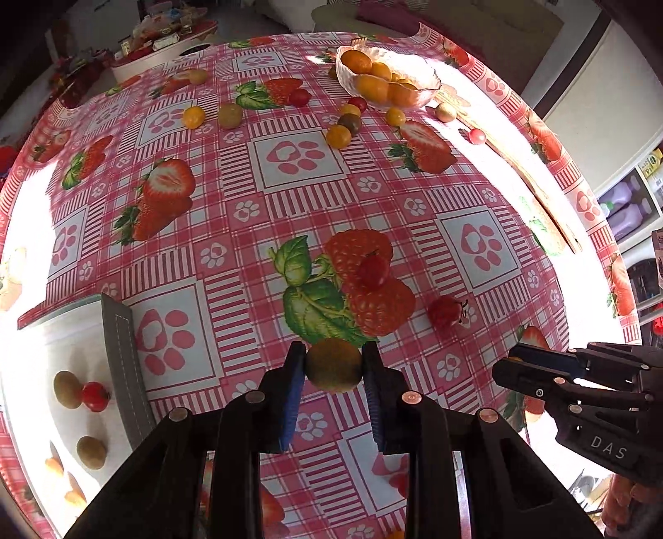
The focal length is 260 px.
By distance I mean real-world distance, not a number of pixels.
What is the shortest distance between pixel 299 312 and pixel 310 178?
106mm

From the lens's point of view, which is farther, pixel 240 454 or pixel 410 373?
pixel 410 373

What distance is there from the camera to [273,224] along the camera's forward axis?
0.173 meters

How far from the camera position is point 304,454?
0.420 ft

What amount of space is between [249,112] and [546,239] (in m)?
0.352

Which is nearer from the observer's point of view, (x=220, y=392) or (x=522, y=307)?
(x=220, y=392)

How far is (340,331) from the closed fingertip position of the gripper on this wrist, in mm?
26

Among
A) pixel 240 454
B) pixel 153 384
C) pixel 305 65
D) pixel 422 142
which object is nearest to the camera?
pixel 240 454

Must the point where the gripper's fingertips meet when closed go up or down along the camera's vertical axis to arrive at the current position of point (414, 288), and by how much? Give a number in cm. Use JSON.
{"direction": "up", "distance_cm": 3.1}

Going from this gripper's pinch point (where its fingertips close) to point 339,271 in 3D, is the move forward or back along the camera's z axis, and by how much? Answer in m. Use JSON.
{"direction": "forward", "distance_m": 0.037}

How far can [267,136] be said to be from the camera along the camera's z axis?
0.665 feet

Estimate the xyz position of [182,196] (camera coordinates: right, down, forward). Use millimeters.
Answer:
(-122, -70, 172)

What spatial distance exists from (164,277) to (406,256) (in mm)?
173

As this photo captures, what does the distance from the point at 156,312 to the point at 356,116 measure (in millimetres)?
231

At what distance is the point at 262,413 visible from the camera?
7.0 centimetres

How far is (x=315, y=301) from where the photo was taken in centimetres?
15.9

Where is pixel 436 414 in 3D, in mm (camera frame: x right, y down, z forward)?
(31, 40, 67)

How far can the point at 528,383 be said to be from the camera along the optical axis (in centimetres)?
10.7

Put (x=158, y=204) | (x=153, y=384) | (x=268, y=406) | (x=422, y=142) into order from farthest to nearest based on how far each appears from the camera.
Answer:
1. (x=422, y=142)
2. (x=158, y=204)
3. (x=153, y=384)
4. (x=268, y=406)

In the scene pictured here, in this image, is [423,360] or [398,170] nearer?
[423,360]

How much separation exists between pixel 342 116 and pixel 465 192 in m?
0.136

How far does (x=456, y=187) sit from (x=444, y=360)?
0.158 metres

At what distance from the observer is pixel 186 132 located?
196mm

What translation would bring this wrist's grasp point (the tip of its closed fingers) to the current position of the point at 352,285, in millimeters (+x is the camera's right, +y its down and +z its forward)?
(12, -33, 35)

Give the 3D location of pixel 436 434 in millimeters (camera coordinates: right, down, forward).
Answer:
(29, 42, 59)

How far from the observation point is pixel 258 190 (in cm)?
18.1

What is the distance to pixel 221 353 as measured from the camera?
141 millimetres
